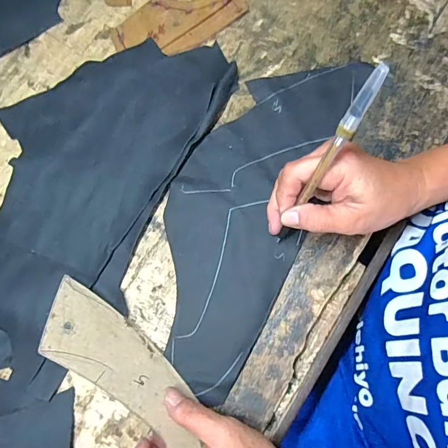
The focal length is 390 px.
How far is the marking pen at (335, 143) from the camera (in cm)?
26.8
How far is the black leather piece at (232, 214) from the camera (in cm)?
33.8
